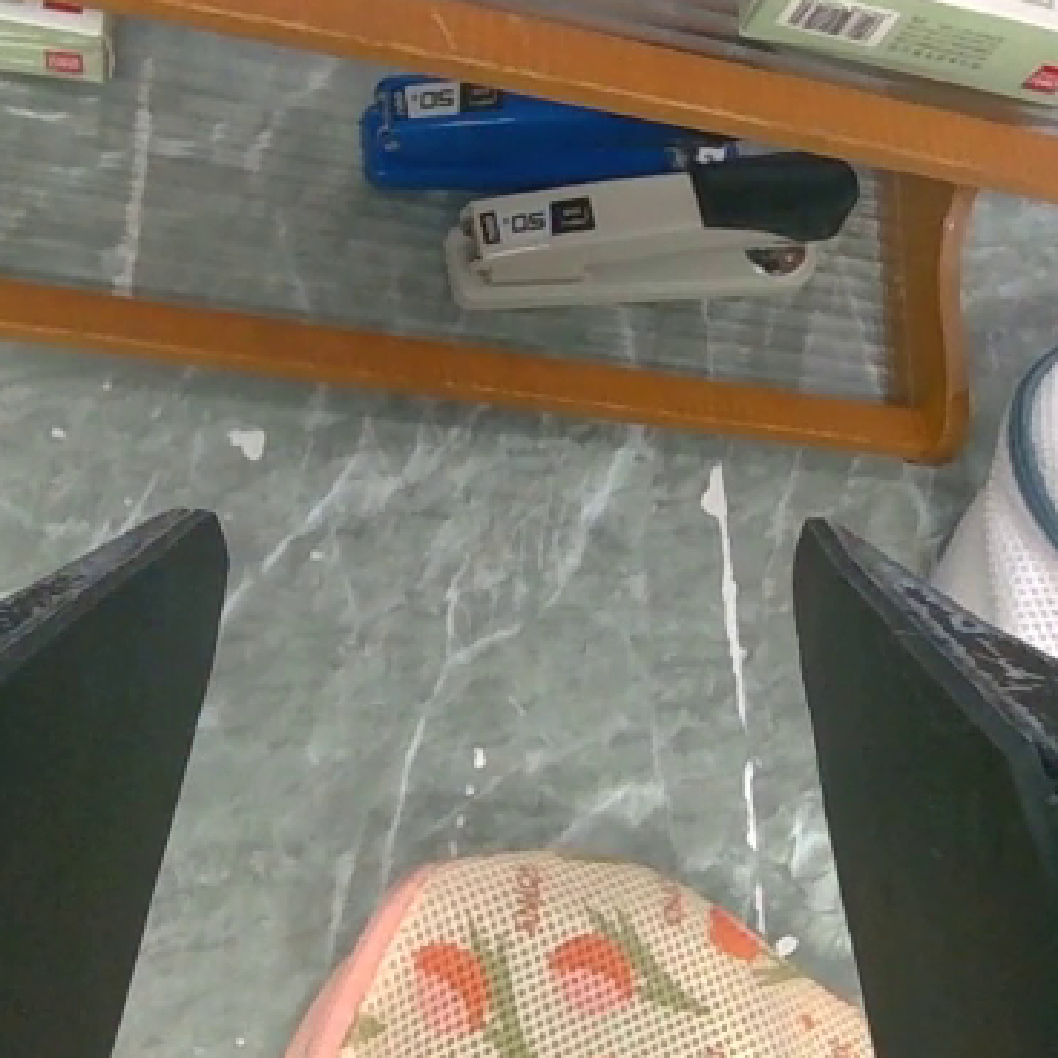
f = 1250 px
If the stapler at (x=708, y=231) were pushed directly away from the centre of the photo, which way would it move in the image, left or right? Right
If this photo were printed and then turned round through a full circle, which side would the stapler be on, right or left? Right
